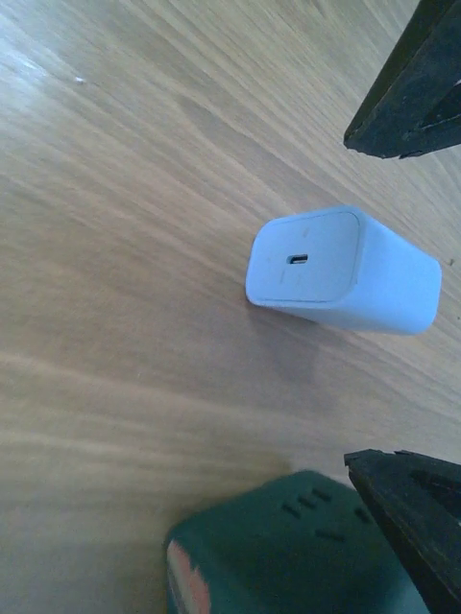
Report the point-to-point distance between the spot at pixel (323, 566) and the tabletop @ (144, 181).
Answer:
It comes to 4.1 inches.
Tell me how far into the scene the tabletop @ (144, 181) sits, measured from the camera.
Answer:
That's 4.0 inches.
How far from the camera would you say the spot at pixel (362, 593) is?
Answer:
The camera is 3.1 inches from the spot at pixel (362, 593).
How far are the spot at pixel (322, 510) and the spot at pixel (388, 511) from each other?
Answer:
Looks like 1.6 inches.
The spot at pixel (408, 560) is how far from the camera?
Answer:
2.5 inches.
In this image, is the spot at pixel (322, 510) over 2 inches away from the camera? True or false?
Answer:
True.
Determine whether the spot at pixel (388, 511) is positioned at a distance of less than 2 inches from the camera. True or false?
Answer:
False.
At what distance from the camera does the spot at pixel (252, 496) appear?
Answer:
4.5 inches.
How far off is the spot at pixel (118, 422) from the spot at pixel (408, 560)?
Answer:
Looks like 2.8 inches.
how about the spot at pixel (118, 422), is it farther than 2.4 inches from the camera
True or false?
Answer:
True.
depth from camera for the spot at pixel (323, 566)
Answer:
About 3.3 inches from the camera.
